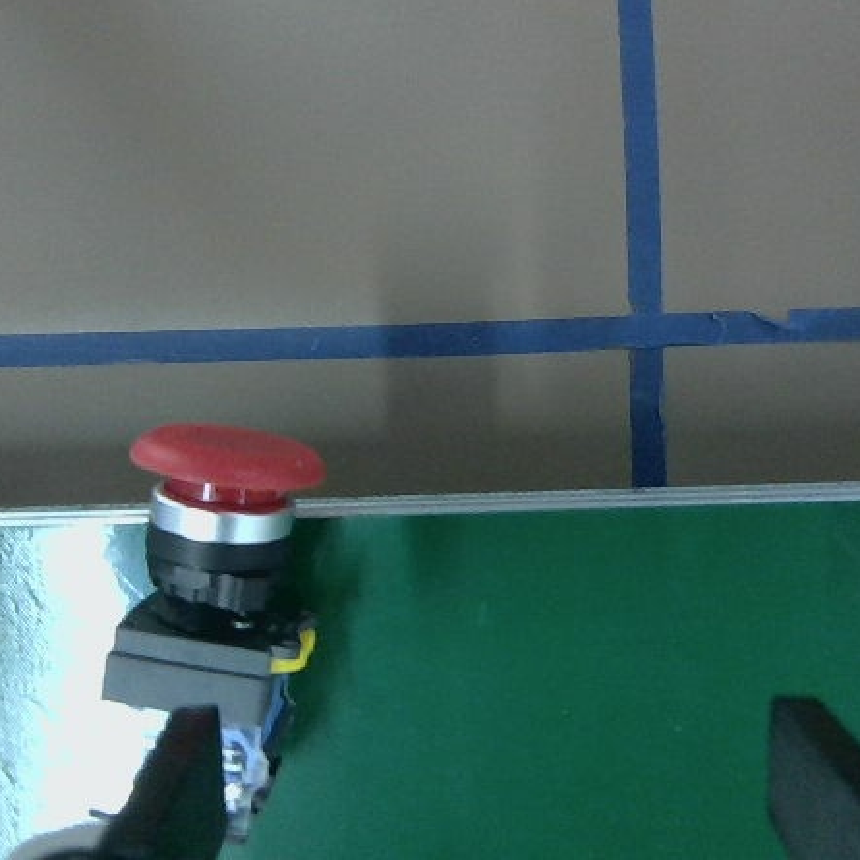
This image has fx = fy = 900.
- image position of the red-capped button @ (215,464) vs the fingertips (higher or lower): higher
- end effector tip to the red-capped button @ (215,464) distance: 78 mm
